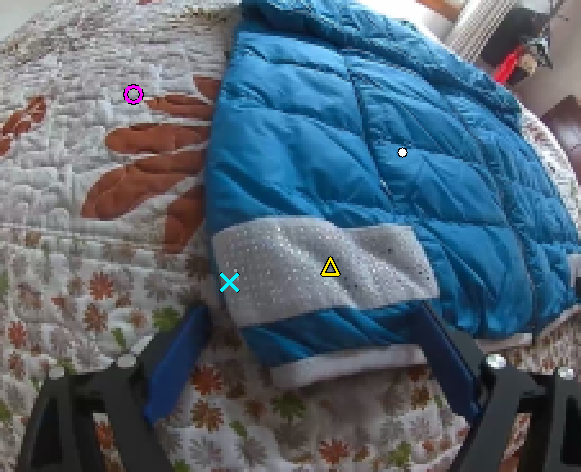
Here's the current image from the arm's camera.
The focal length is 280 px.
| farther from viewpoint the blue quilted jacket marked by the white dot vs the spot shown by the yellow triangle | the blue quilted jacket marked by the white dot |
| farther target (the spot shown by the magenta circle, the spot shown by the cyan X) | the spot shown by the magenta circle |
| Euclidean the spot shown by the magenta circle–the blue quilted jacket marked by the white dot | 19.7 centimeters |
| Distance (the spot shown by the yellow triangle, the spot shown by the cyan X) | 3.7 centimeters |
